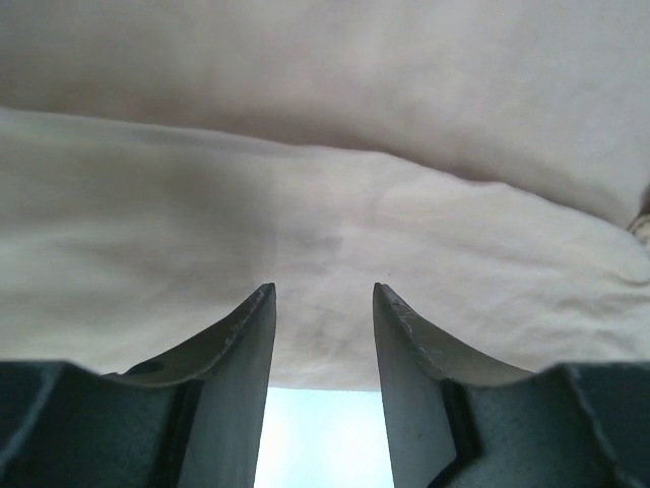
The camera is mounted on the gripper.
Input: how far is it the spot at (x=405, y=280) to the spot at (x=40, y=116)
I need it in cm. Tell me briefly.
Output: Around 15.1 cm.
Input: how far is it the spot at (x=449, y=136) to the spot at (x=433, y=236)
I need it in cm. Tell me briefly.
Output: Around 4.4 cm.
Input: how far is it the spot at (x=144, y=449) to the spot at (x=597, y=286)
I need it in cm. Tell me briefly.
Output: Around 24.6 cm.
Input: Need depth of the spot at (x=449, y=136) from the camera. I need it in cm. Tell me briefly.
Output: 16.0 cm, roughly.
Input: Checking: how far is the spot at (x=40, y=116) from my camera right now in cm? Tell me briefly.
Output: It's roughly 11.8 cm from the lens.
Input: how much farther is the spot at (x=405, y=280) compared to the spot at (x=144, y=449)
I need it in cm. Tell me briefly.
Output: By about 13.2 cm.
